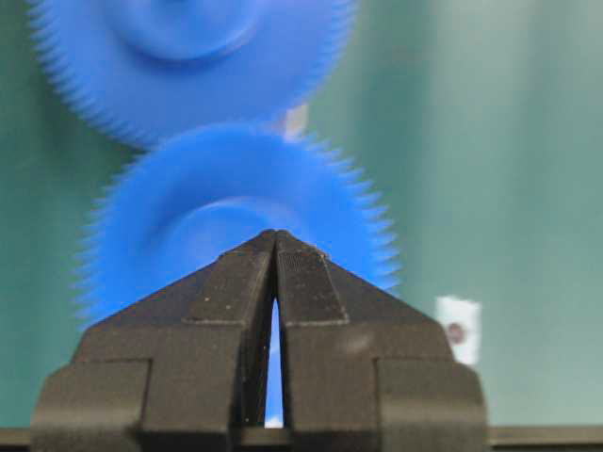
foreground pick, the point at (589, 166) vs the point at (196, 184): The point at (196, 184)
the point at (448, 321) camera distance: 26 centimeters
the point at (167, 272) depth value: 18 centimeters
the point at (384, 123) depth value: 26 centimeters
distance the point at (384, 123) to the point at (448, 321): 9 centimeters
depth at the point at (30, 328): 26 centimeters
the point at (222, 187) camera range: 19 centimeters
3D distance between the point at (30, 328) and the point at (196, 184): 12 centimeters
